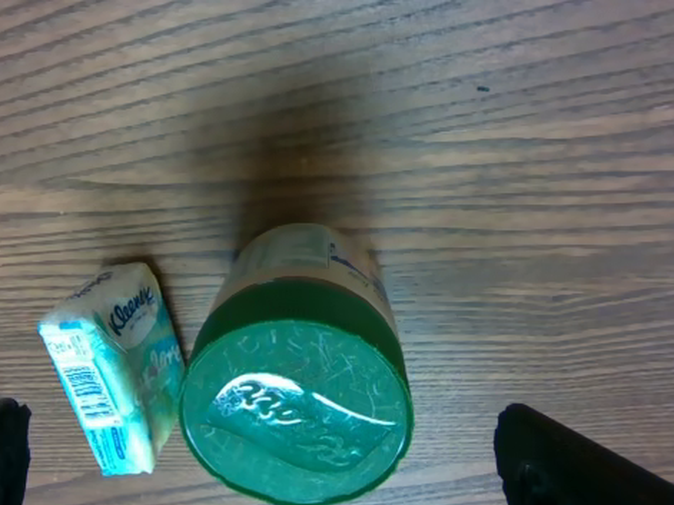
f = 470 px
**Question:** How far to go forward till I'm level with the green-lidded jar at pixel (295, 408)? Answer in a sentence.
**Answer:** The along-axis distance from the fingertips to the green-lidded jar at pixel (295, 408) works out to 24 mm.

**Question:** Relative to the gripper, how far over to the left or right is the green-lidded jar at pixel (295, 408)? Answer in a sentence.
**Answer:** Measured sideways from the fingers, the position of the green-lidded jar at pixel (295, 408) is 6 mm right.

